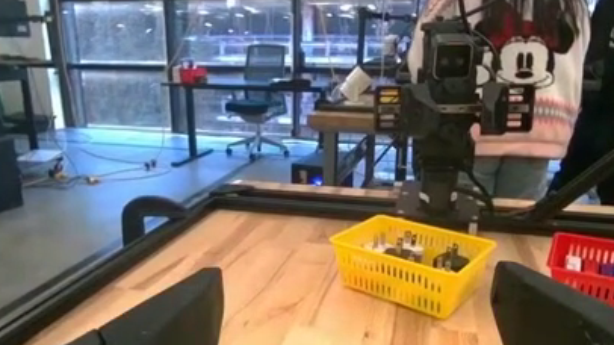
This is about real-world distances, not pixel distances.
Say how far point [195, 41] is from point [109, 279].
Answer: About 14.6 ft.
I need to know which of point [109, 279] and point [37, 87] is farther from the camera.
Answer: Point [37, 87].
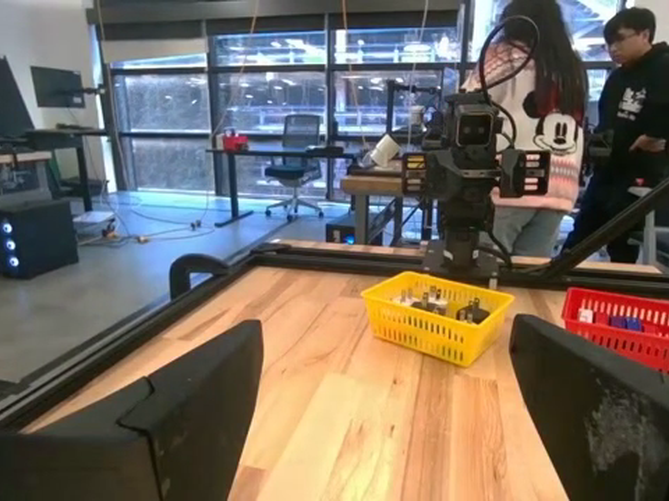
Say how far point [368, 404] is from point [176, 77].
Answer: About 16.3 ft.
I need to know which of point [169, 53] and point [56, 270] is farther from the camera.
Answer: Point [169, 53].
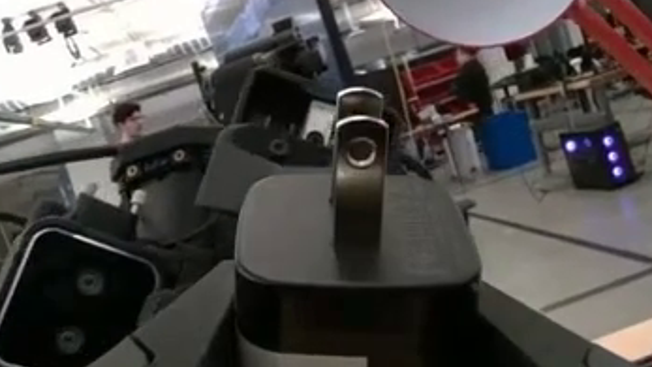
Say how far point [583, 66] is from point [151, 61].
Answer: About 12.3 ft.
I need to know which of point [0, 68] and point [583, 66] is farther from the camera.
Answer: Point [583, 66].
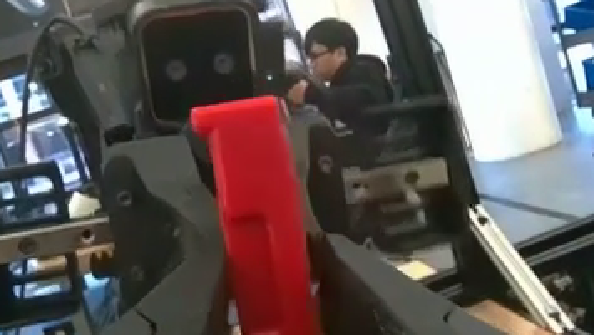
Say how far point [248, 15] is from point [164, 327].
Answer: About 0.5 ft.
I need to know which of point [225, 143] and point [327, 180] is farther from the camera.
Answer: Point [327, 180].
